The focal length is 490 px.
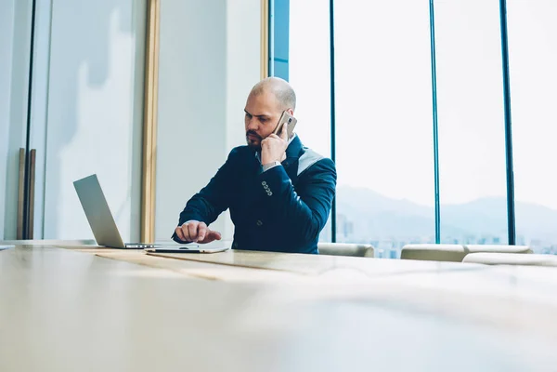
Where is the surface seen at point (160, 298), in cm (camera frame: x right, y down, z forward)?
(-9, 8, 36)

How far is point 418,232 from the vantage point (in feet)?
15.5

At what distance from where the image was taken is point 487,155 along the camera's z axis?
4.68m

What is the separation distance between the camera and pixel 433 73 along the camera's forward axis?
171 inches

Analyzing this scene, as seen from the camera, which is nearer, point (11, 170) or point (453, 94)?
point (11, 170)

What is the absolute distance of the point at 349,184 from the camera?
15.9ft

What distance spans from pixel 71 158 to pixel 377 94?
2944 mm

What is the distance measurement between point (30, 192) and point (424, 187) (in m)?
3.29

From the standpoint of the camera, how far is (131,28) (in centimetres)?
420

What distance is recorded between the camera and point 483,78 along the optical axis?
4.65 metres

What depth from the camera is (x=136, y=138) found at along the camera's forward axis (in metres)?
4.18

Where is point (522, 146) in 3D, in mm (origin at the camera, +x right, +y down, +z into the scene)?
(1843, -298, 3688)

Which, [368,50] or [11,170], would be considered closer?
[11,170]

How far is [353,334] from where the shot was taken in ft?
0.73

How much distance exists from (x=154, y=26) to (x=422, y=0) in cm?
244

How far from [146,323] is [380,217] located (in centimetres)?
491

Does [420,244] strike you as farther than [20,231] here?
No

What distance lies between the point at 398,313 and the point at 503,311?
0.08 m

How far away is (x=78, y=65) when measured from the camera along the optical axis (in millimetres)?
3799

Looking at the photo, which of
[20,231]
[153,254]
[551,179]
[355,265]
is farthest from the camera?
[551,179]

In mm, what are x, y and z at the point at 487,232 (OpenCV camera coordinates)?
(1887, 423, 4395)

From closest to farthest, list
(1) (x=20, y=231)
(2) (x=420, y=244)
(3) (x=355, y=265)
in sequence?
(3) (x=355, y=265), (2) (x=420, y=244), (1) (x=20, y=231)

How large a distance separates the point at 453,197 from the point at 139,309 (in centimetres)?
472
